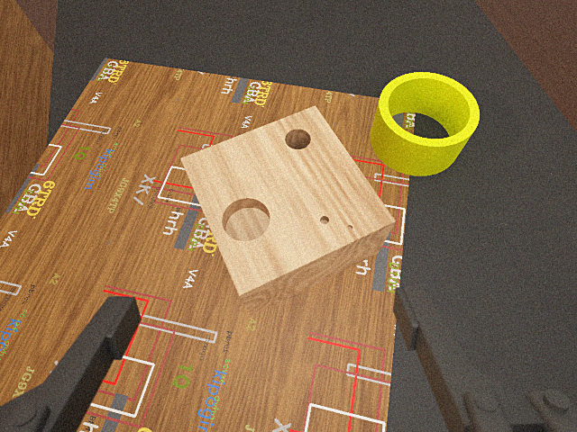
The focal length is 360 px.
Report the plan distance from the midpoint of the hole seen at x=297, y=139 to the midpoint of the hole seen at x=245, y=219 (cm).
8
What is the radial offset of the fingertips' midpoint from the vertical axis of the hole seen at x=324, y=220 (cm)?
10
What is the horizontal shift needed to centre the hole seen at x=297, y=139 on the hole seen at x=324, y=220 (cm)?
8
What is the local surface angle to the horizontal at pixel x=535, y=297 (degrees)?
0
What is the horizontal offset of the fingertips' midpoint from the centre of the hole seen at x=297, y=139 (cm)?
17
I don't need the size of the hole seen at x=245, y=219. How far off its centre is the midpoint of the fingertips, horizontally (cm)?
10
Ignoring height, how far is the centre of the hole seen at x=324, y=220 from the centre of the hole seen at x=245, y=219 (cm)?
6
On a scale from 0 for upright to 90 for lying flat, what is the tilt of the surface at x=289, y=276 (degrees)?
1
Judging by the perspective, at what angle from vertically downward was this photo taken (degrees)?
27
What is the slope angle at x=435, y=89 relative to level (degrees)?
90
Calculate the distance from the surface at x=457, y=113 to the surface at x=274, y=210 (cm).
22
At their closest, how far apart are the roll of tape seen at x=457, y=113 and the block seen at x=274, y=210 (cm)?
6
